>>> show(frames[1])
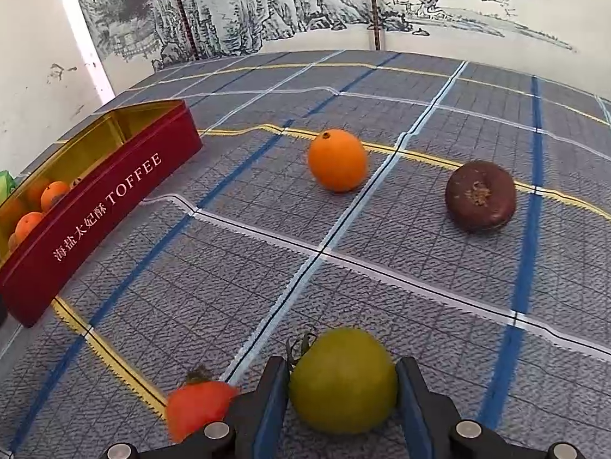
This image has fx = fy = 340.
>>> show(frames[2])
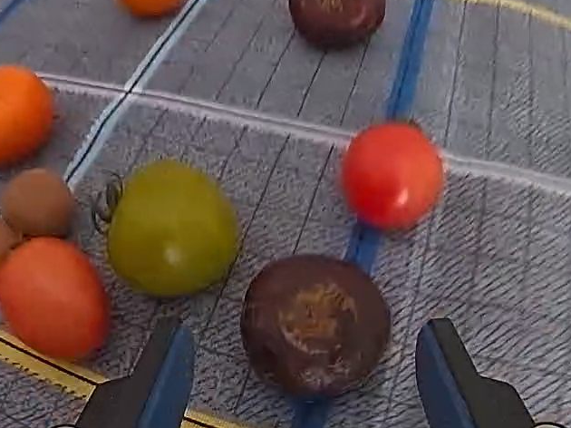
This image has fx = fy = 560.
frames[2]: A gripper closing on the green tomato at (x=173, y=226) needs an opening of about 3.7 cm.
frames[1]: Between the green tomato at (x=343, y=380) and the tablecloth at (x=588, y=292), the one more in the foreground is the green tomato.
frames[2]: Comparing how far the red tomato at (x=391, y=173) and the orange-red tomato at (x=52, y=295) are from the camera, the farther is the red tomato.
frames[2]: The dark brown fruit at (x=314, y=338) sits 13.1 cm from the camera.
